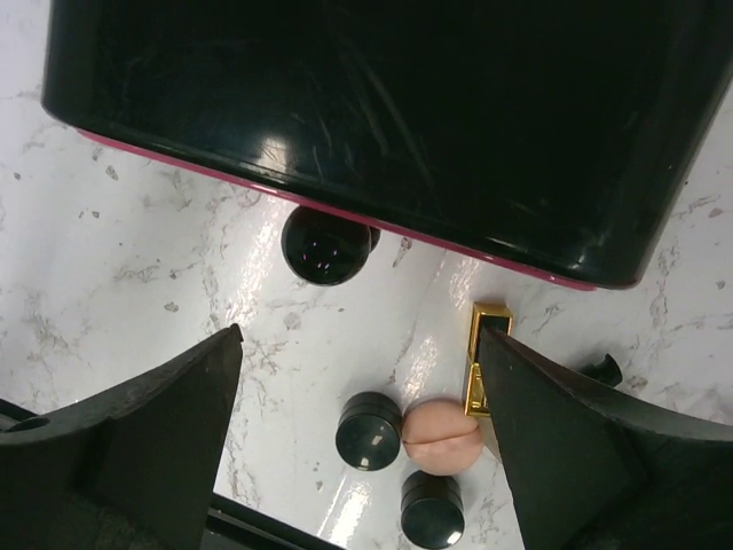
**Question:** How far away from the viewer does point (165, 340) sit?
**Answer:** 34.1cm.

**Question:** Does point (162, 17) fall at a range of less than 30cm from the camera? True or false?
**Answer:** True.

**Question:** Does the camera see point (497, 476) from a shorter distance than point (196, 156)? True or false?
**Answer:** False.

**Question:** Distance of point (37, 47) from the lens?
**Answer:** About 30.2cm from the camera.

